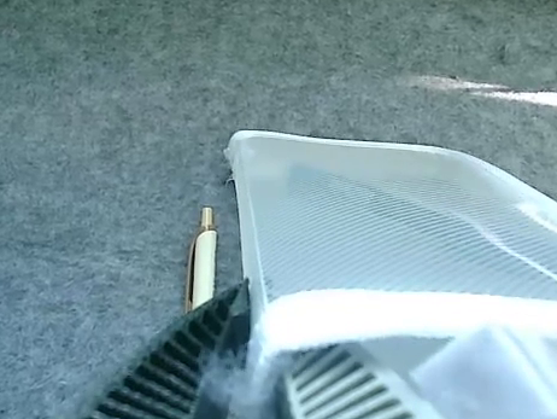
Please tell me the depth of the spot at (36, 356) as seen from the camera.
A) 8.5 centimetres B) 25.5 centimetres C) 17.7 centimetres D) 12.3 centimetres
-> B
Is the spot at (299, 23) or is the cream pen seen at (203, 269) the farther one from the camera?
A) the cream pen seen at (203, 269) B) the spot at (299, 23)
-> B
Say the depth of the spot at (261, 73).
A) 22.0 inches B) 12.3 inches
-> B
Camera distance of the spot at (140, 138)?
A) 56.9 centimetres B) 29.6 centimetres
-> B
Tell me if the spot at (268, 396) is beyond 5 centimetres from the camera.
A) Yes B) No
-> A
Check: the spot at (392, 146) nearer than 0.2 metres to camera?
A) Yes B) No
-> B
